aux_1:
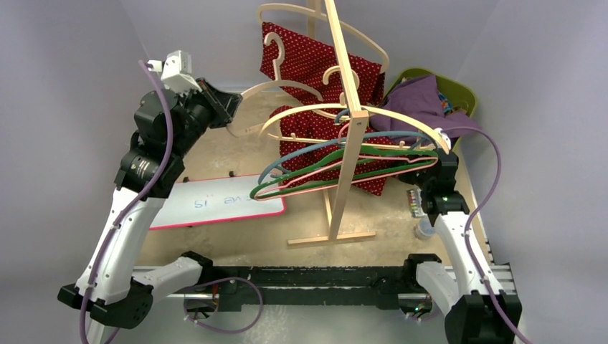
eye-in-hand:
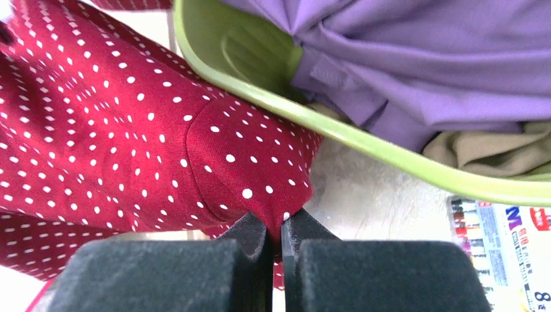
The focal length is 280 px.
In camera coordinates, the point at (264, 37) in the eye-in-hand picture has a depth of 26.2 cm.
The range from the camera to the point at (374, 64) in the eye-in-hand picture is 17.6 cm.
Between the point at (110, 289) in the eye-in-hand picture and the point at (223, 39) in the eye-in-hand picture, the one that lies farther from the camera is the point at (223, 39) in the eye-in-hand picture.
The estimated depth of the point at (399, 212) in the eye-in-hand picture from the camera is 26.9 cm.
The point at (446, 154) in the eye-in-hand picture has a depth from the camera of 17.4 cm.
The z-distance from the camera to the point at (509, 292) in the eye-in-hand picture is 21.6 cm.
